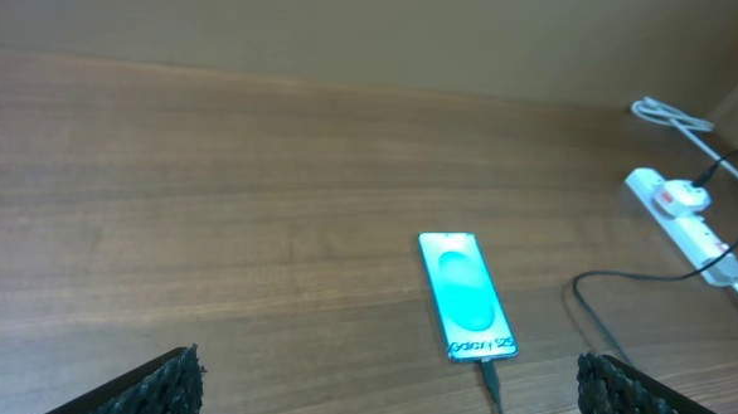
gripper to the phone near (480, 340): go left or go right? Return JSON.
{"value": "right"}

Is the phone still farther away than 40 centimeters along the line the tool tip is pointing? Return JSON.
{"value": false}

